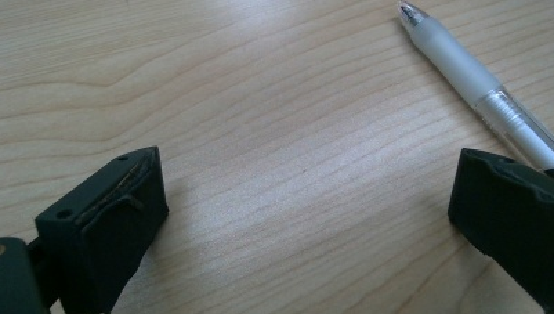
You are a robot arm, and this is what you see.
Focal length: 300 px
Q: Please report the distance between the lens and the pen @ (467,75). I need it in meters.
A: The camera is 0.106 meters from the pen @ (467,75).
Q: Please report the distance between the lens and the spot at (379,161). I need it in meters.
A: The camera is 0.104 meters from the spot at (379,161).
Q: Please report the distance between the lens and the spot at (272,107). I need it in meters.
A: The camera is 0.113 meters from the spot at (272,107).
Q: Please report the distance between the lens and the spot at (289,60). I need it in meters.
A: The camera is 0.122 meters from the spot at (289,60).
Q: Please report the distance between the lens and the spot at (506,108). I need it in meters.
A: The camera is 0.099 meters from the spot at (506,108).
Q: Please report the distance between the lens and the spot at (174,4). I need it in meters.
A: The camera is 0.136 meters from the spot at (174,4).
